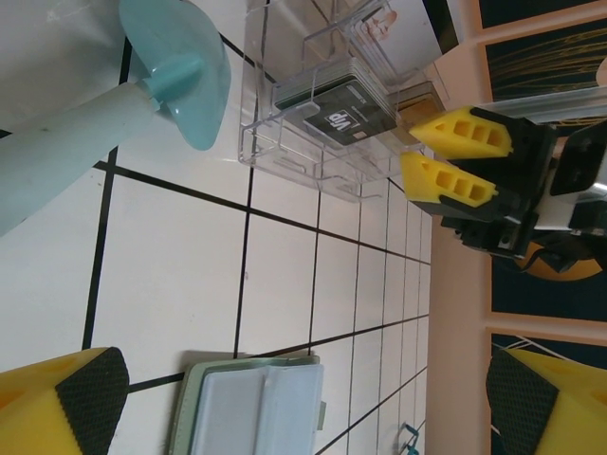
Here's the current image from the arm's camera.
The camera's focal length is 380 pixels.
[request] Along the gripper frame's vertical axis, how far is the black VIP card at pixel column 351, row 118 from where the gripper points in m? Use signs: + is up.
[reply] +0.027
[request] Should the hand be moved left or right to match up with the pale blue trowel?
[reply] left
[request] What is the lateral distance, with direction, from the gripper tips to the black VIP card at pixel column 351, row 118 in m? Count right as positive.
[reply] +0.031
